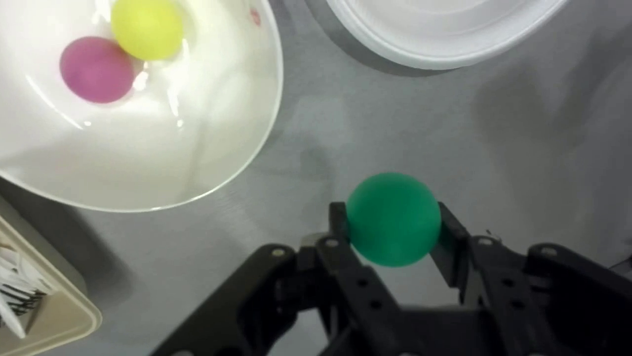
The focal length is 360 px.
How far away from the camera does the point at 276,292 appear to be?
112 millimetres

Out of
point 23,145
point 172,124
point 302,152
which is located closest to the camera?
point 23,145

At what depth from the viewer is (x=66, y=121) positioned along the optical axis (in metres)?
0.251

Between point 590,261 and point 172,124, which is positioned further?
point 172,124

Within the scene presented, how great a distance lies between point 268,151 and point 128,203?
0.411 feet

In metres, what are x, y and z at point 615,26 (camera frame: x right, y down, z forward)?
(0.259, -0.132, 0.315)

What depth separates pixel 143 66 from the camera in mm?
250

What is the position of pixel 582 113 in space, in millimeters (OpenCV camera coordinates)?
(266, -65, 362)

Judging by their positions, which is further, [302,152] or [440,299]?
[440,299]

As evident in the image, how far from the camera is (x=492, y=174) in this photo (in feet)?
1.268

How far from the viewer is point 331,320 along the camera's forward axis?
10.9 centimetres

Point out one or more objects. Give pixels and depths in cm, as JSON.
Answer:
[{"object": "desk", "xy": [410, 134], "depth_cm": 34.0}]

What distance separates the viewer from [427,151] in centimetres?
35.4

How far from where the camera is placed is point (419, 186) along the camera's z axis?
0.483 feet

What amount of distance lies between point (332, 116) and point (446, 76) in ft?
0.341

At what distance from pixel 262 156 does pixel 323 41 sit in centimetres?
11.0

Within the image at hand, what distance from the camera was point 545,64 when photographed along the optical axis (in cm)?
32.4

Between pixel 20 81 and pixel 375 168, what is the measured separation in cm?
28.0
